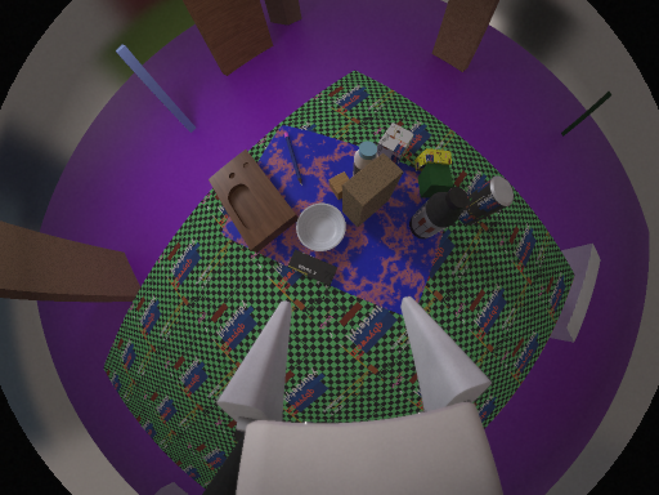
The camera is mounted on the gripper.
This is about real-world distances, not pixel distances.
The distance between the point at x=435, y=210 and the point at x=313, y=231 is 218 mm.
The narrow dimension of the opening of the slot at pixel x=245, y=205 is 48 mm.
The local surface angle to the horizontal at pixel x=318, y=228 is 0 degrees.
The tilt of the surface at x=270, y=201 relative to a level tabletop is 1 degree.
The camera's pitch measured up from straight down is 10 degrees.
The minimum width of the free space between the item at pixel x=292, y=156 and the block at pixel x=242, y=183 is 44 mm.
